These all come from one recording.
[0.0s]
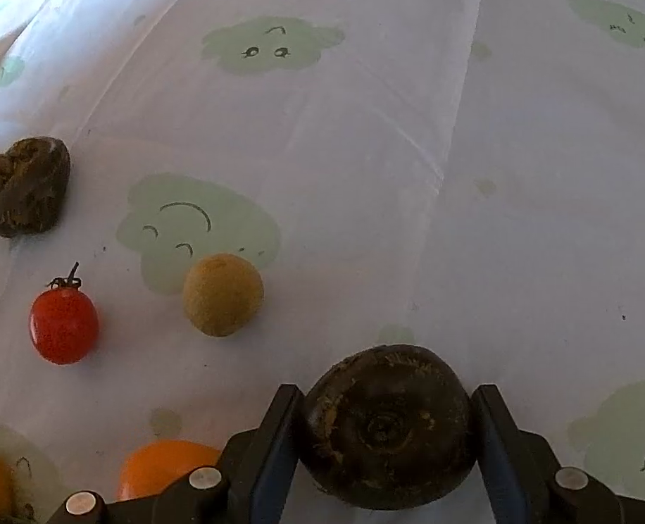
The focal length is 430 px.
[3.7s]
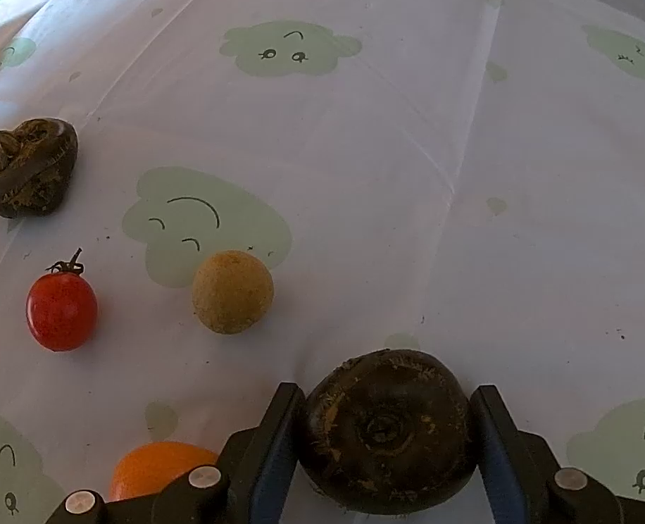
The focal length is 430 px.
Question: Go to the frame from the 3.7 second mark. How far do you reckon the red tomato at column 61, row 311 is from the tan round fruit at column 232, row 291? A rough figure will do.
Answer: 6 cm

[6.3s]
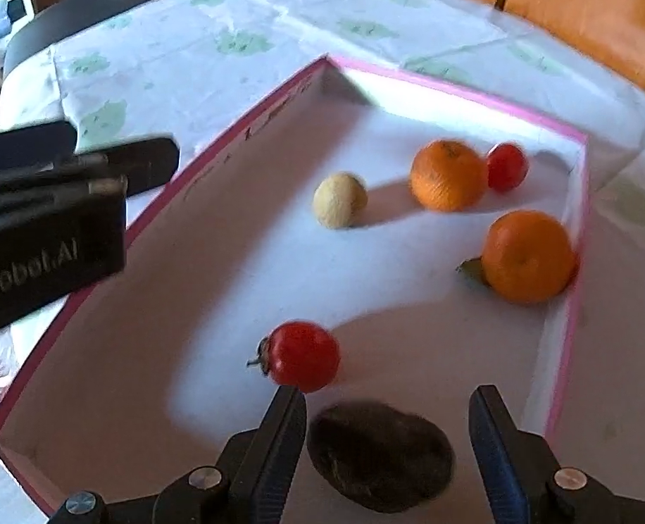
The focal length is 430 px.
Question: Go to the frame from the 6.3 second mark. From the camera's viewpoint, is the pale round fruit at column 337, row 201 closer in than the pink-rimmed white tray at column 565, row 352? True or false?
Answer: false

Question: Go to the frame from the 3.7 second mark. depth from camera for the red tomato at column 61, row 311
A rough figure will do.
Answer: 12 cm

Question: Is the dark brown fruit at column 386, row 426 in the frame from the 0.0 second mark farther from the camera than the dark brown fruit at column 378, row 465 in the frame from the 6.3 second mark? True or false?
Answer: false

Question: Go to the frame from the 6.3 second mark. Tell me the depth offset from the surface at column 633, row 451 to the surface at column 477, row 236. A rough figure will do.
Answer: 7 cm

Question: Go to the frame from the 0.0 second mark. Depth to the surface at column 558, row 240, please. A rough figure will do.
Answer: 13 cm

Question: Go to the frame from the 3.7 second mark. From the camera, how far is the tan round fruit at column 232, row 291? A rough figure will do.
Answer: 12 cm

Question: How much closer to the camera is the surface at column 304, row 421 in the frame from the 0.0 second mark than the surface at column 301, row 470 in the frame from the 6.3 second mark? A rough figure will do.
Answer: 4 cm

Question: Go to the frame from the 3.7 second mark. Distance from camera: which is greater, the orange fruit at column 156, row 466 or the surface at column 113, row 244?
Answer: the surface at column 113, row 244

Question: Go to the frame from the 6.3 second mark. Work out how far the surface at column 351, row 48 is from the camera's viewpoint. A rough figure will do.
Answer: 35 cm

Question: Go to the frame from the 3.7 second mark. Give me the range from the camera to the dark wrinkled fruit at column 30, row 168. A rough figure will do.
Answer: 14 cm

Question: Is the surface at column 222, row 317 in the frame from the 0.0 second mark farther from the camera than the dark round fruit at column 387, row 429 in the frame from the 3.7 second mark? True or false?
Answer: true

